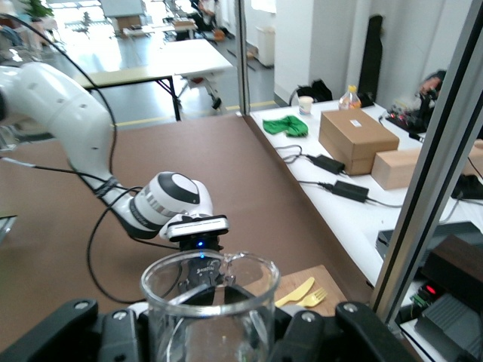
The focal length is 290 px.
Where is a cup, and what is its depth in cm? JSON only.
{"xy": [210, 298], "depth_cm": 13.2}
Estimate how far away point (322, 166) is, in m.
1.069
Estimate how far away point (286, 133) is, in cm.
131.7
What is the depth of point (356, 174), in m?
1.020
